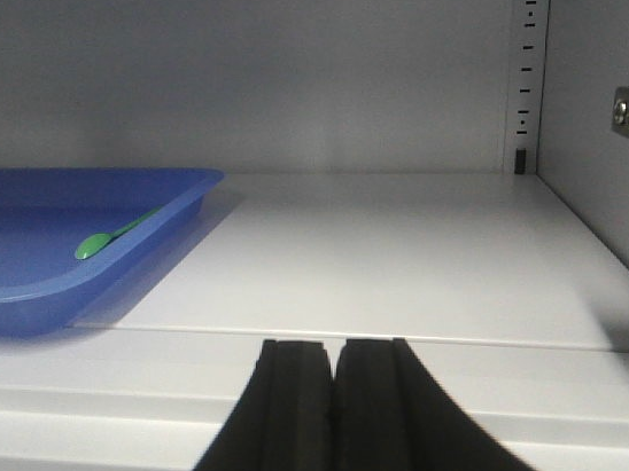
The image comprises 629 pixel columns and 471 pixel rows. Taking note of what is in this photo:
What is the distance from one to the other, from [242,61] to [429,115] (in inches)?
7.90

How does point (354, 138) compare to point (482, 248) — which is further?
point (354, 138)

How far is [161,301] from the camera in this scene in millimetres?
301

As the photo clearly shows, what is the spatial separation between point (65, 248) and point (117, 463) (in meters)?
0.23

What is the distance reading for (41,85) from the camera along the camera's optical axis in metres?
0.63

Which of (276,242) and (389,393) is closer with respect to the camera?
(389,393)

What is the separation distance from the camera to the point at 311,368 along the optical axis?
10.0 centimetres

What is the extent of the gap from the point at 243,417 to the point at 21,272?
0.30 metres

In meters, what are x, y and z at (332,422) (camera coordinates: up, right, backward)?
(-0.028, 0.003, -0.086)

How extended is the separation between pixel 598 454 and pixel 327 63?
0.47 metres

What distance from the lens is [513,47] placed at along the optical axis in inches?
21.22

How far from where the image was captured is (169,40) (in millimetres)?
593

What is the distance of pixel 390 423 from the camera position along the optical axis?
0.289ft

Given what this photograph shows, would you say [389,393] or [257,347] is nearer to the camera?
[389,393]

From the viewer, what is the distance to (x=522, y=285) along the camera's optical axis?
302 millimetres

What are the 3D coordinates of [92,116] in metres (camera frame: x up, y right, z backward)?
(0.132, -0.244, -0.633)

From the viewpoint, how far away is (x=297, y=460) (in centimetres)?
7.8

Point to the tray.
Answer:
[36, 243]
